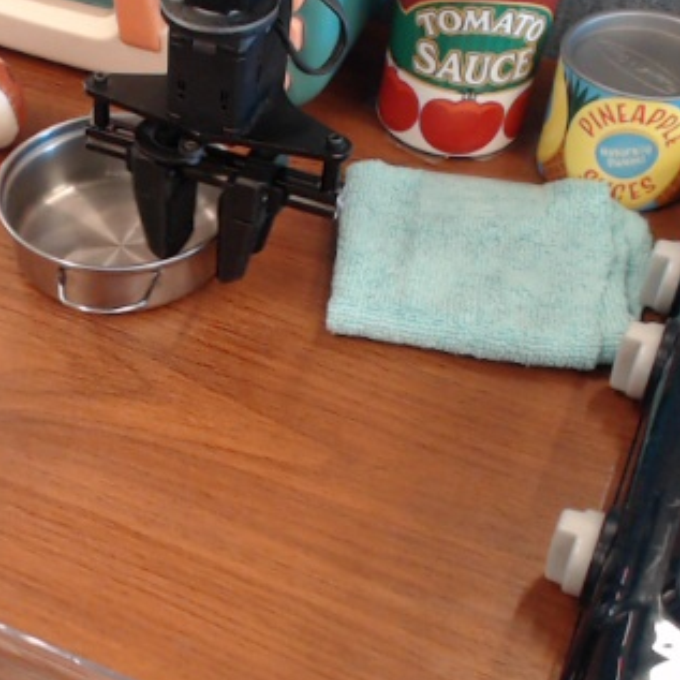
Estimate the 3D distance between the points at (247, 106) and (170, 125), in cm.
3.7
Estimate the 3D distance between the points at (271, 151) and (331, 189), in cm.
2.6
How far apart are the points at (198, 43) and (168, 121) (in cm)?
3.6
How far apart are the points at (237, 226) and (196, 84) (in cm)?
5.6
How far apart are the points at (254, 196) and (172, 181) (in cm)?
3.8
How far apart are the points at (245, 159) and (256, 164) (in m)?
0.011
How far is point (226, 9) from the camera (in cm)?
42.9
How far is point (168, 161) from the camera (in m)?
0.482
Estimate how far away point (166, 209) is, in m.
0.497
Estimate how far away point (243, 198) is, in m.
0.473
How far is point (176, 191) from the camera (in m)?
0.502
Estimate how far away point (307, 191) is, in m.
0.470
